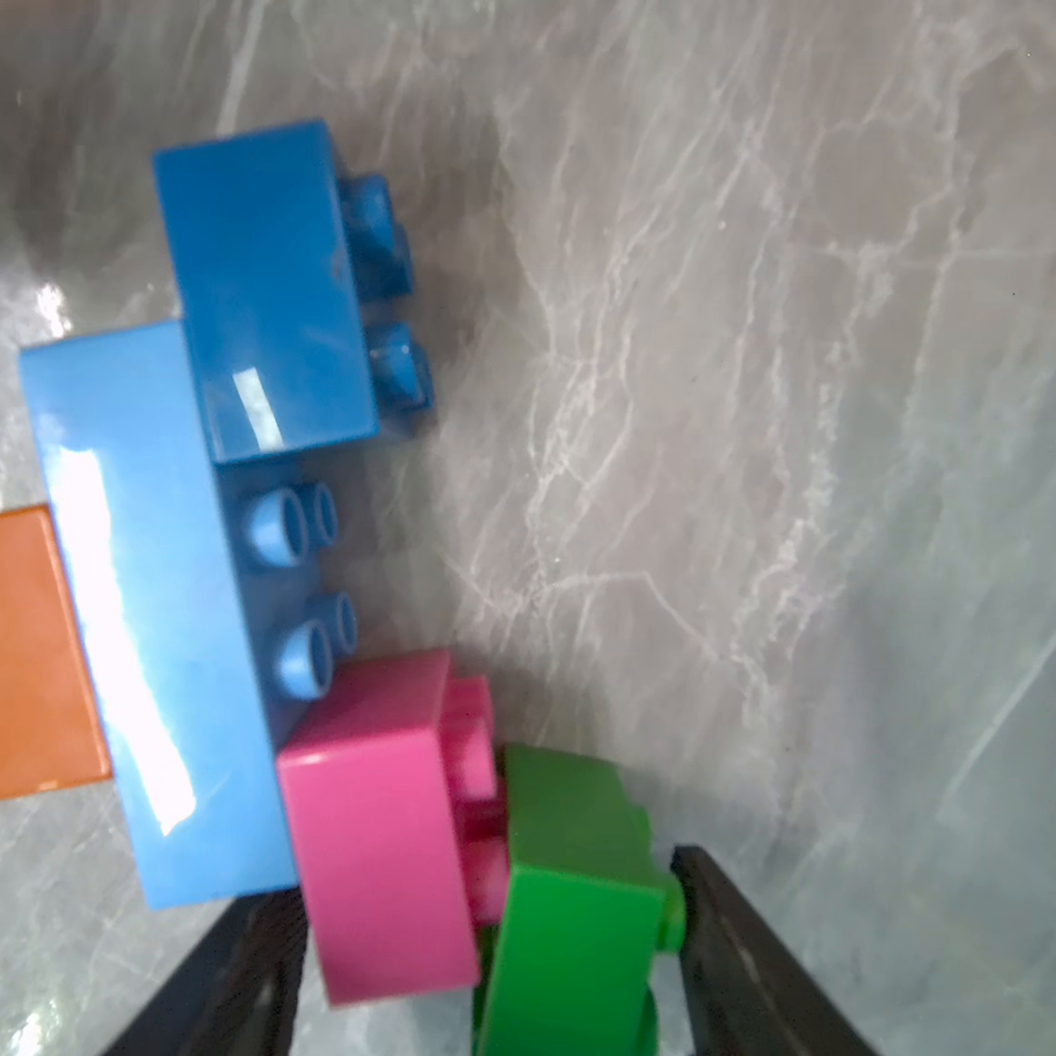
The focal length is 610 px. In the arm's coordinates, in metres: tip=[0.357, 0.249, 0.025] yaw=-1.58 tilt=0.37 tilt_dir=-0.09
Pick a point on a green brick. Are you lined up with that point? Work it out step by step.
Green brick: at (566, 1023)
Going straight down, the gripper lands at: (493, 880)
Gap right in the image ≈ 0.009 m
Gap up in the image ≈ -0.005 m
Image right, in the arm's axes = (cos(yaw), sin(yaw)) = (cos(-1.58), sin(-1.58)) = (-0.009, -1.000)
Image up, in the arm's axes = (-sin(yaw), cos(yaw)) = (1.000, -0.009)
Move = gap right * image right + gap up * image up = 0.009 * (-0.009, -1.000) + (-0.005) * (1.000, -0.009) = (-0.005, -0.009) m
Goal = tip + move = (0.357, 0.249) + (-0.005, -0.009) = (0.352, 0.240) m
Distance to move = sqrt((-0.005)^2 + (-0.009)^2) = 0.010 m
Lined up (within 0.02 m)? 0.010 < 0.02, so yes
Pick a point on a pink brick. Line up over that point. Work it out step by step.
Pink brick: at (390, 784)
Going straight down, the gripper lands at: (493, 880)
Gap right in the image ≈ -0.012 m
Gap up in the image ≈ 0.025 m
Image right, in the arm's axes = (cos(yaw), sin(yaw)) = (cos(-1.58), sin(-1.58)) = (-0.009, -1.000)
Image up, in the arm's axes = (-sin(yaw), cos(yaw)) = (1.000, -0.009)
Move = gap right * image right + gap up * image up = -0.012 * (-0.009, -1.000) + 0.025 * (1.000, -0.009) = (0.025, 0.012) m
Goal = tip + move = (0.357, 0.249) + (0.025, 0.012) = (0.382, 0.261) m
Distance to move = sqrt(0.025^2 + 0.012^2) = 0.028 m
Lined up before the move (within 0.02 m)? 0.028 >= 0.02, so no
